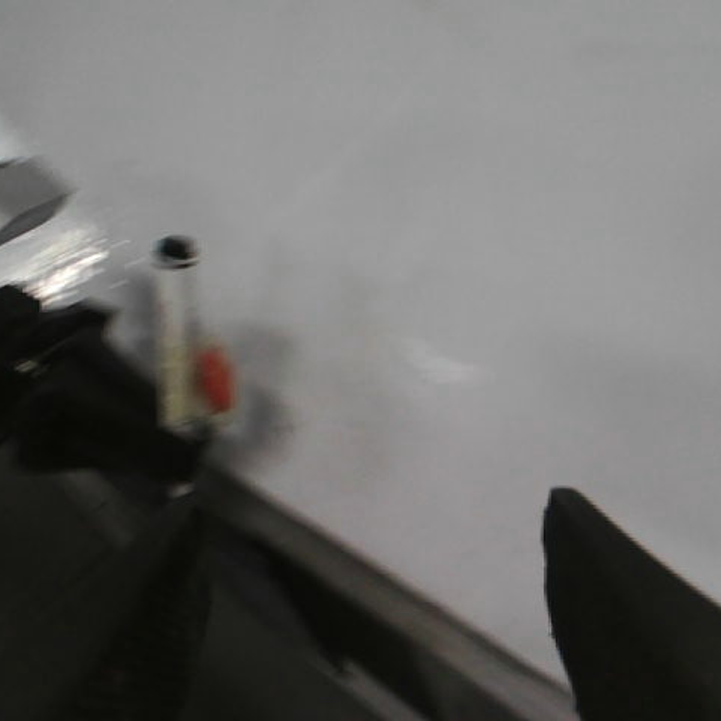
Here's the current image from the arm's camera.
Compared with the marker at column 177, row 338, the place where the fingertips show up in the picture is lower.
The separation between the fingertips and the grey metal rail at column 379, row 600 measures 206 mm.
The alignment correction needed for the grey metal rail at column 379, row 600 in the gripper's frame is 5 mm right and 137 mm down.
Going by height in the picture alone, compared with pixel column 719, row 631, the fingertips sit higher.
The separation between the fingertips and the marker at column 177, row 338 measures 186 mm.
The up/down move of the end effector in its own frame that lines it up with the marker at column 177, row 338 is 26 mm down.
